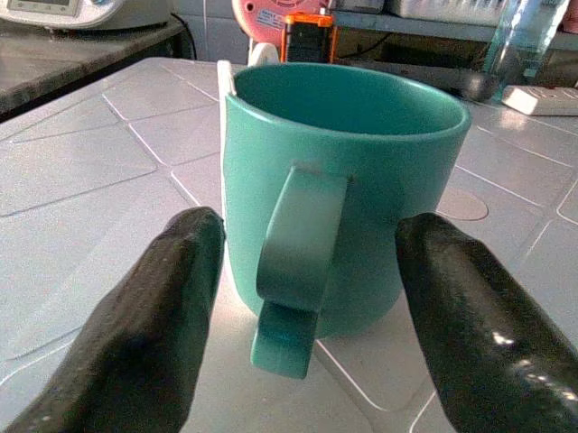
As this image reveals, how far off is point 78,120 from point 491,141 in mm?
399

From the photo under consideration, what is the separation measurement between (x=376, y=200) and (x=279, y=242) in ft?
0.114

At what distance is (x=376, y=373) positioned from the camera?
14.1 centimetres

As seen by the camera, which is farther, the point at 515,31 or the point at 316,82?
the point at 515,31

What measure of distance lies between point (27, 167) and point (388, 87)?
0.797 feet

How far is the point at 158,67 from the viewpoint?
1.707 ft

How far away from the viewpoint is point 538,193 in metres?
0.282

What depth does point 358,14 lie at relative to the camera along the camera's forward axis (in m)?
0.524

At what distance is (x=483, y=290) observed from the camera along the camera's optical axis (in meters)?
0.063

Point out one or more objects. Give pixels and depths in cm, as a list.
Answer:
- mug (339, 190): 8.9 cm

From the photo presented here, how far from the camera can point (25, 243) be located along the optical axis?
187 mm

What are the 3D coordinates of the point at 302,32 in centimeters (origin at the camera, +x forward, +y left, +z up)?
(43.4, -1.7, 21.2)

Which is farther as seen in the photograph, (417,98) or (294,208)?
(417,98)

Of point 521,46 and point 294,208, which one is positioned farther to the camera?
point 521,46

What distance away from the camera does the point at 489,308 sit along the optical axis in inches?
2.38

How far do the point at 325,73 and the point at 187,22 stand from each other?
816 millimetres

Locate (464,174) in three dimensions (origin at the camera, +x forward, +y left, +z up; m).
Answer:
(0.297, -0.143, 0.030)

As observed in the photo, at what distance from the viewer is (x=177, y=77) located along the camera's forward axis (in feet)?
1.580
